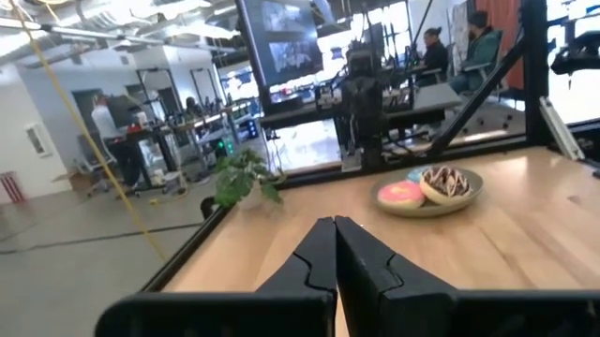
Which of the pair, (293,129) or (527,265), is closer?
(527,265)

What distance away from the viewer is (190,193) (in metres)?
3.37

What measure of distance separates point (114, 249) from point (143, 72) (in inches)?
103.17

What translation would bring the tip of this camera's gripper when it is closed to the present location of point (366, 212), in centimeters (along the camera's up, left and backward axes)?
(-5.3, -10.0, -41.5)

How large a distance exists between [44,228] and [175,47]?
8.957 ft

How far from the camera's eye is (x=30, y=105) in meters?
3.99

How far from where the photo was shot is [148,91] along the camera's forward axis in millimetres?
4024

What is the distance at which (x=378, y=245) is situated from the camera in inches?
3.16

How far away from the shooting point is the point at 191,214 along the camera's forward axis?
272.3cm

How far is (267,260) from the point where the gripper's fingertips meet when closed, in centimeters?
37.1

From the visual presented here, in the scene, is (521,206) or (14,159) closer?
(521,206)

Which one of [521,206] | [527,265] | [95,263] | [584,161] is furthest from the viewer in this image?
[95,263]

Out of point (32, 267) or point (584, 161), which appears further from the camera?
point (32, 267)

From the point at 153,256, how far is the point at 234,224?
1888mm

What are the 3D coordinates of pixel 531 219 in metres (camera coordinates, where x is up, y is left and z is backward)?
(-0.064, -0.303, -0.398)

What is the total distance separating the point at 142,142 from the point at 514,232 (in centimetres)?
393.4

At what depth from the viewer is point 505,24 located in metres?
2.51

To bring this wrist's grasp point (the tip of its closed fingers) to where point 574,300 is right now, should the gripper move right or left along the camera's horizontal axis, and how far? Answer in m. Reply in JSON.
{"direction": "right", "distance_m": 0.022}

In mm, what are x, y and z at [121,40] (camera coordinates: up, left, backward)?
(1700, 2352, -3902)

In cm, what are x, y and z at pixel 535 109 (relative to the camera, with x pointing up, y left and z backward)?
(12.3, -46.7, -60.1)

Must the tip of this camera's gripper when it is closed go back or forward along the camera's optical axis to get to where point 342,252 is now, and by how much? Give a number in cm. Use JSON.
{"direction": "back", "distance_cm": 2.4}

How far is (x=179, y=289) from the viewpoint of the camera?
0.44 m

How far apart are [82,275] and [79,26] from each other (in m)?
3.05

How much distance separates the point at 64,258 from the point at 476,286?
3.11m

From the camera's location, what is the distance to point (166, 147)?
365.8 centimetres

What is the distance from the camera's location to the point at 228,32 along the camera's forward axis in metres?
4.21

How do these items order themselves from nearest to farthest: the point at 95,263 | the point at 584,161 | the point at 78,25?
1. the point at 584,161
2. the point at 95,263
3. the point at 78,25
